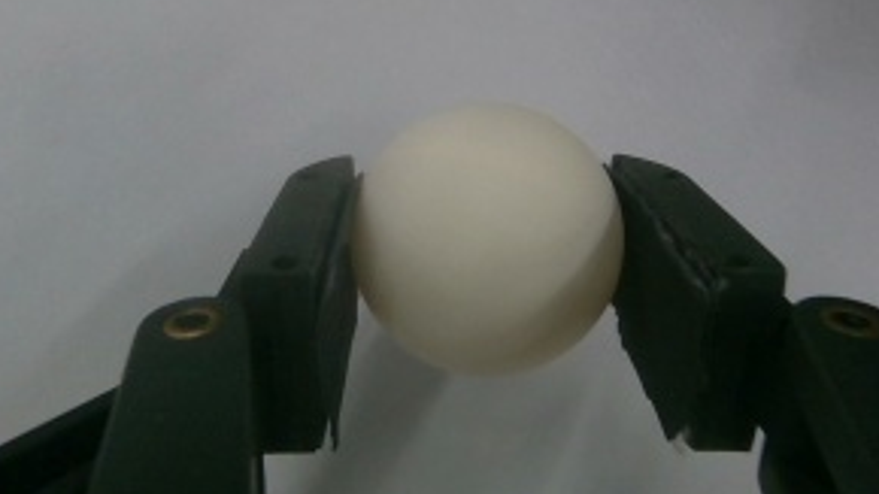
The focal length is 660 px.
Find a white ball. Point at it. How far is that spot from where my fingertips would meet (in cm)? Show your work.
Where the fingertips would meet: pixel (474, 213), depth: about 11.4 cm
White ball: pixel (486, 237), depth: about 7.4 cm
Forward = object depth - fingertip depth = 7.4 - 11.4 = -4.0 cm
Right of the fingertips: about -0.2 cm
Down from the fingertips: about 0.0 cm
Total distance = sqrt(forward^2 + right^2 + down^2) = sqrt((-4.0)^2 + (-0.2)^2 + 0.0^2) = 4.0 cm
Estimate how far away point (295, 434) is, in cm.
7.0
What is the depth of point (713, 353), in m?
0.06
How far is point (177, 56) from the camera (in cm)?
16.2
